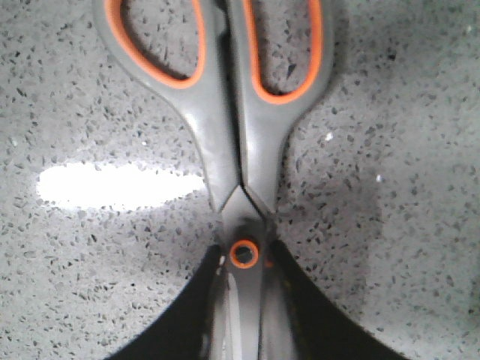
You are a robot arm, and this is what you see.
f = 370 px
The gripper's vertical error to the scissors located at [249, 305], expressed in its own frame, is 1.0 inches down.
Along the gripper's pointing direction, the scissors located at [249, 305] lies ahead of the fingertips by 0.5 inches.
